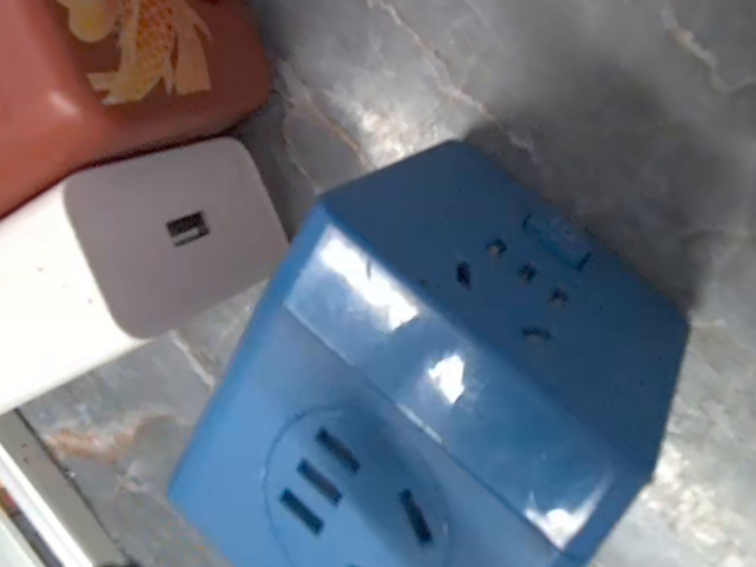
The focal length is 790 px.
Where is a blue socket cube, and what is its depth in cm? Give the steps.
Pixel: (415, 465)
Edge pixels: (263, 298), (588, 558)
Apparent size = √((588 − 263)² + (558 − 298)²) = 416 px
Real size ≈ 5.7 cm
Depth = focal length × real size ÷ apparent size = 790 × 5.7 ÷ 416 = 10.8 cm
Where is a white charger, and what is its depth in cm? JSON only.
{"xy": [156, 233], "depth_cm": 15.2}
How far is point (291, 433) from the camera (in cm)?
11.9
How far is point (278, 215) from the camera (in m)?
0.183
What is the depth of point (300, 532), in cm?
12.0
